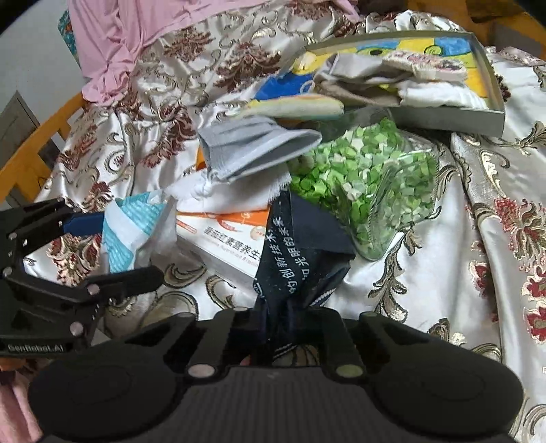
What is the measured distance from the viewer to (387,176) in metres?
0.167

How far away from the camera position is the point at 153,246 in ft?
0.496

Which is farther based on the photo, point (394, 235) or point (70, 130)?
point (70, 130)

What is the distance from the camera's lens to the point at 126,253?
0.143 meters

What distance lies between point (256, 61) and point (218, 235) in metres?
0.499

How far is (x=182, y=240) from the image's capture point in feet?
0.695

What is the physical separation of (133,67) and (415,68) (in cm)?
94.2

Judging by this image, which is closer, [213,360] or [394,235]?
[213,360]

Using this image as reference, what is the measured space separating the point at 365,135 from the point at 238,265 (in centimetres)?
17.0

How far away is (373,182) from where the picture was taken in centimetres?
18.4

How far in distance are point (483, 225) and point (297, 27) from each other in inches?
25.26

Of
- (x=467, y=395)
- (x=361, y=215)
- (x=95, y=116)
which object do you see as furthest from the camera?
(x=95, y=116)

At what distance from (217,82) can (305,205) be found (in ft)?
1.524

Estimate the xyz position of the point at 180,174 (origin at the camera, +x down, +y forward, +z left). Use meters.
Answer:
(-0.094, 0.353, 0.144)

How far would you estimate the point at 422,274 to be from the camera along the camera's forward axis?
0.529 feet

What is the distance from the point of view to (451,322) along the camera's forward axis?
14.4cm

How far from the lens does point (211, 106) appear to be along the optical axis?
0.480 metres

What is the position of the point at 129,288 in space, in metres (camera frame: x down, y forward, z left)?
(0.030, 0.130, 0.087)

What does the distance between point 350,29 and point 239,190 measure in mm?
664

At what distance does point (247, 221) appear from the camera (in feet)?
0.671

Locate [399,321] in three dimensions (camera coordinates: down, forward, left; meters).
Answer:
(0.057, 0.150, -0.083)

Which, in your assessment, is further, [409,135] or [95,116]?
[95,116]

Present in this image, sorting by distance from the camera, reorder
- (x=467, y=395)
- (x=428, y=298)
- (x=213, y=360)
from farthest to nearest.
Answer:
(x=428, y=298), (x=213, y=360), (x=467, y=395)
